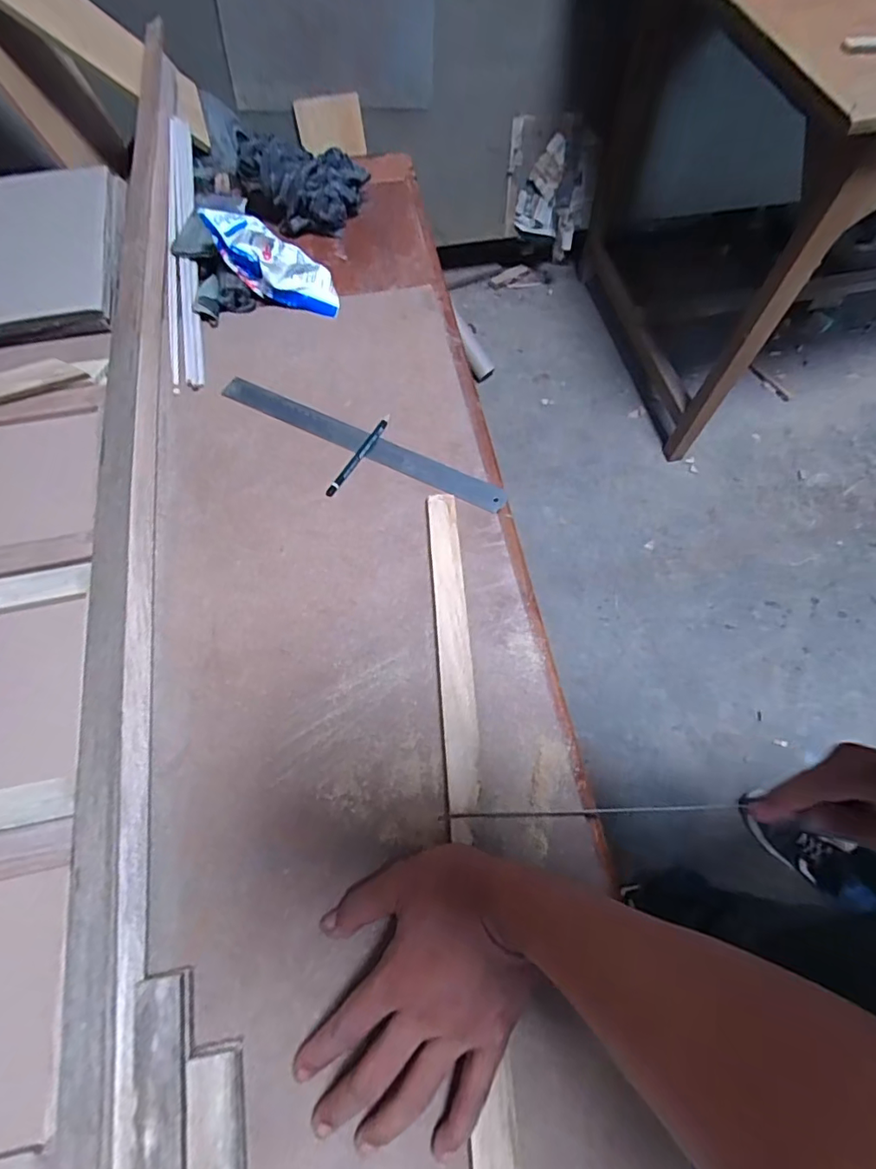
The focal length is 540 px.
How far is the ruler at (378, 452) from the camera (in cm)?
55.4
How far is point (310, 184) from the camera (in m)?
0.653
